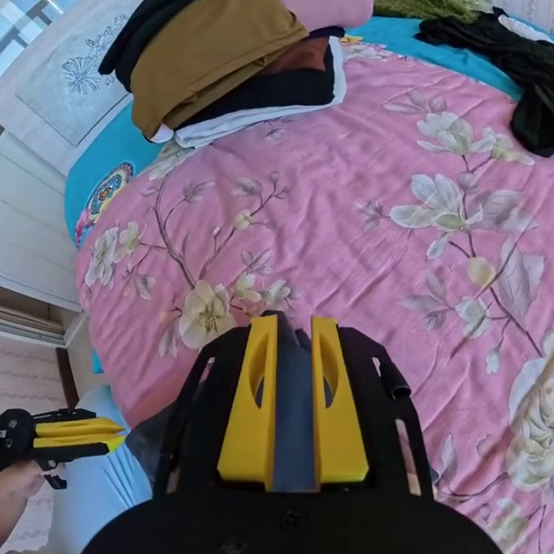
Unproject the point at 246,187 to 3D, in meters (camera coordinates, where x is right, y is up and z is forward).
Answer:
(-0.040, 0.116, 0.322)

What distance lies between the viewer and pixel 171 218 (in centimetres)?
35.1

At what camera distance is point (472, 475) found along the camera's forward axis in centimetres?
13.4

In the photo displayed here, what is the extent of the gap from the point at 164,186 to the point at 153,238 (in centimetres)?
10.1

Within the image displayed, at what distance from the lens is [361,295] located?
0.761 feet

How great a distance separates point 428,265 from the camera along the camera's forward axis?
0.221 meters

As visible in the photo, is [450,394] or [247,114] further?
[247,114]

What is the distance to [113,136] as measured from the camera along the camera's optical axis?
631mm

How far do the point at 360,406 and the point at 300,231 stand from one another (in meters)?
0.223

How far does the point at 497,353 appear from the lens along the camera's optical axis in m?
0.170

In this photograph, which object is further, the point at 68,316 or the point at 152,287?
the point at 68,316

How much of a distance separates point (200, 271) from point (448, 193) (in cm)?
29.4

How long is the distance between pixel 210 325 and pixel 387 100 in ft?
1.284

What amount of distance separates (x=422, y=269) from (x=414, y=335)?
0.214ft

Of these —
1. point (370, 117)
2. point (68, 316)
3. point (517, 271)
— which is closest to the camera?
point (517, 271)

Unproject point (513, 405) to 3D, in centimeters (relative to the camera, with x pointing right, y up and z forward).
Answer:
(21.4, -10.6, 14.6)

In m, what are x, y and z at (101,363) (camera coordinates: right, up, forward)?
(-0.279, -0.123, 0.334)

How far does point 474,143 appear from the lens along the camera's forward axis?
0.244 meters

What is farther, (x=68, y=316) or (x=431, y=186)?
(x=68, y=316)

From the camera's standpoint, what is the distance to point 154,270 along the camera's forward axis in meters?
0.328

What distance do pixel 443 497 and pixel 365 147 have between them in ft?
1.262

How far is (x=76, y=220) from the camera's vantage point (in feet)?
1.846

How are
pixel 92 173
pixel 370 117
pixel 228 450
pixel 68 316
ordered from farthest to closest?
pixel 68 316 → pixel 92 173 → pixel 370 117 → pixel 228 450
